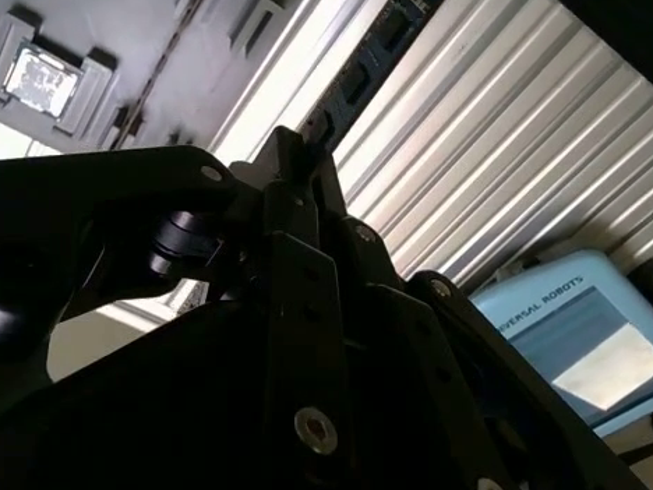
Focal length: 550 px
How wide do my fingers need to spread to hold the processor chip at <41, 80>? Around 1.5 inches across.
